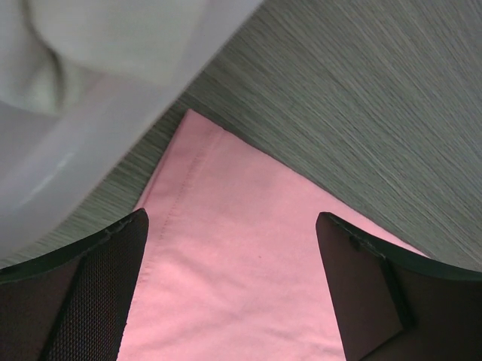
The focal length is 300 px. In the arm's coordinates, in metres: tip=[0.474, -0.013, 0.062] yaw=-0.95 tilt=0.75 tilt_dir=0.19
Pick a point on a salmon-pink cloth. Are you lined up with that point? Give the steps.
Salmon-pink cloth: at (231, 289)
Going straight down, the gripper lands at: (209, 196)
Offset right in the picture ~ 0.016 m
Offset up in the picture ~ -0.073 m
Picture right, in the arm's axes = (cos(yaw), sin(yaw)) = (cos(-0.95), sin(-0.95)) = (0.582, -0.813)
Picture up, in the arm's axes = (-sin(yaw), cos(yaw)) = (0.813, 0.582)
Move = offset right * picture right + offset up * picture up = 0.016 * (0.582, -0.813) + (-0.073) * (0.813, 0.582) = (-0.050, -0.055) m
Goal = tip + move = (0.474, -0.013) + (-0.050, -0.055) = (0.424, -0.068) m
Distance to move = sqrt((-0.050)**2 + (-0.055)**2) = 0.074 m
Lined up (within 0.02 m)? 0.074 >= 0.02, so no
